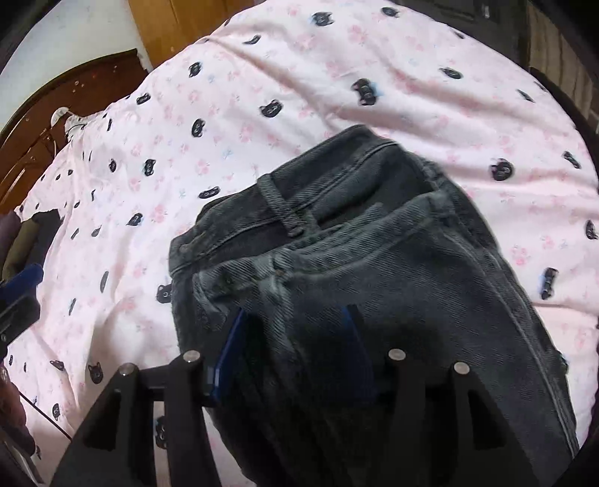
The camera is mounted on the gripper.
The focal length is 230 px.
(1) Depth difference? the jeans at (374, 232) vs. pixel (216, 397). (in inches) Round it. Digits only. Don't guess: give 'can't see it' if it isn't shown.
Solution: 2
